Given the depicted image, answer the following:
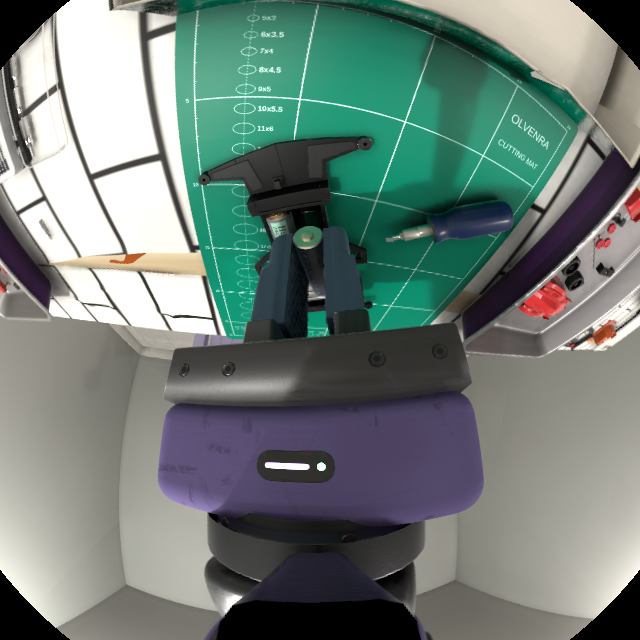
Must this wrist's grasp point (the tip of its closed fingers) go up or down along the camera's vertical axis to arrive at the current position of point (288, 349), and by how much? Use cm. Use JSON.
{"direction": "down", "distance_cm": 4.1}

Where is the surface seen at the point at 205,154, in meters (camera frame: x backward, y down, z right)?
(-0.097, -0.085, -0.059)

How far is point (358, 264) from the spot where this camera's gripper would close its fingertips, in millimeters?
55

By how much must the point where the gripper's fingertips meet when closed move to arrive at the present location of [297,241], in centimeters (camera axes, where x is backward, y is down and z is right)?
(1.9, -0.3, -0.8)

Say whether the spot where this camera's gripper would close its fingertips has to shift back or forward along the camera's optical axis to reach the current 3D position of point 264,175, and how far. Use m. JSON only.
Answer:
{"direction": "back", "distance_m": 0.019}

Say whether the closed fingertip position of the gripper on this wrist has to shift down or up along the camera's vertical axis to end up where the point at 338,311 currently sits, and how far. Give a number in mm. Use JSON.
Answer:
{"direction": "down", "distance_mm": 30}

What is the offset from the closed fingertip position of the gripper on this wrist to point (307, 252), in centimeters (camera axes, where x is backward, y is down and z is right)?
(1.8, 0.2, -0.3)

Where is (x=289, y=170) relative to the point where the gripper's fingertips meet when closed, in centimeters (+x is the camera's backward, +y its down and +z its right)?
(2.1, -4.2, -1.3)

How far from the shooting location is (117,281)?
0.579 ft

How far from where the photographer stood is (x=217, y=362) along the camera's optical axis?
7.1 centimetres

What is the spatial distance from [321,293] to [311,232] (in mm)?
47

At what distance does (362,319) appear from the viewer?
7.7cm

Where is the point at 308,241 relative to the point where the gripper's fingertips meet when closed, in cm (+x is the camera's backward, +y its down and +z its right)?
(2.0, -0.3, -0.3)

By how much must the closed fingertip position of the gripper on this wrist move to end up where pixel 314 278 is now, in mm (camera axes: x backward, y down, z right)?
(-4, 10, 0)

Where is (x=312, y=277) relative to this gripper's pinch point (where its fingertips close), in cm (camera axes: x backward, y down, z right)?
(-0.4, 1.0, -0.1)

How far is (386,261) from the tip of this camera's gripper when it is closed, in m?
0.067

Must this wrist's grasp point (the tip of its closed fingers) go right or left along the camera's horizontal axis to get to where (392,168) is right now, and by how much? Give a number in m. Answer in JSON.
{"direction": "right", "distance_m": 0.041}

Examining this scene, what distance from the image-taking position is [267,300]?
0.294 feet
